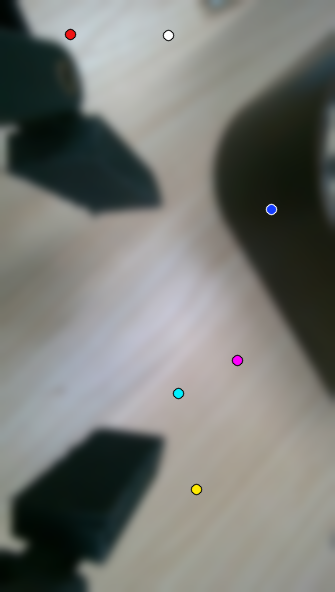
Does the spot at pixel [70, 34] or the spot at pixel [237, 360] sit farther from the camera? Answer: the spot at pixel [237, 360]
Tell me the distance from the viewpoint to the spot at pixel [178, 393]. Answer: about 170 mm
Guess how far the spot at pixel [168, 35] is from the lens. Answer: about 134 mm
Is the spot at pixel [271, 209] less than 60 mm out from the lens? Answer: no
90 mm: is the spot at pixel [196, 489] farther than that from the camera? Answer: yes
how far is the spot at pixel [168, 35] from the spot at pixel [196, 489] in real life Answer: about 245 mm
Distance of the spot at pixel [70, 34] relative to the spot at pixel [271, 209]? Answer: about 107 mm
